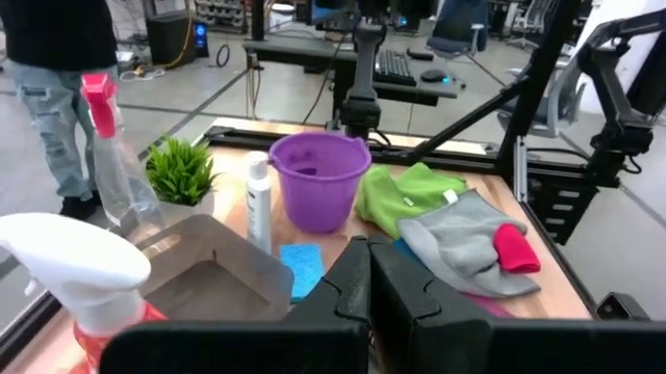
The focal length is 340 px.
Operator: What's the distance from my viewpoint to the surface at <92, 260> (m)? A rough figure will do.
Robot: 0.17 meters
Operator: Work out how far the surface at <234, 203> is from the camera's viewpoint. In m, please. A rough figure will do.
Robot: 0.65 meters
Operator: At what distance from the camera does the surface at <173, 145> appear (m)? A rough figure will do.
Robot: 0.49 meters
Operator: Of the surface at <372, 94> and the surface at <181, 158>, which has the smaller depth?
Robot: the surface at <181, 158>
